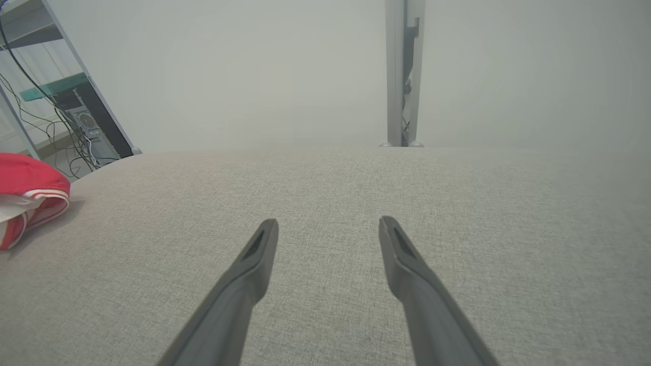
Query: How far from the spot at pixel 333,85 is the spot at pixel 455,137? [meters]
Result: roughly 0.320 m
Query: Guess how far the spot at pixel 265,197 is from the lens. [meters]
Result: roughly 0.283 m
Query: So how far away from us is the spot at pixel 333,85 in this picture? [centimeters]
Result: roughly 60.1 cm
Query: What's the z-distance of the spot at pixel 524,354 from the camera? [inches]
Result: roughly 5.1 in
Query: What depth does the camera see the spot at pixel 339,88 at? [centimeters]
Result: roughly 60.1 cm
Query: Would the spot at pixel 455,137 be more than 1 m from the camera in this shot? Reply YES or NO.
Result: NO
